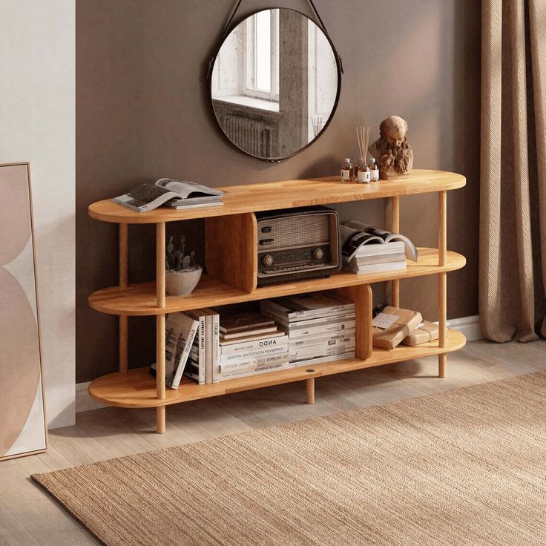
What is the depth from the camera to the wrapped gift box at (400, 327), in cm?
612.0
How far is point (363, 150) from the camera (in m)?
6.16
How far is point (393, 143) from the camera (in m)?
5.91
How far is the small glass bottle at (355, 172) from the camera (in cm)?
588.8
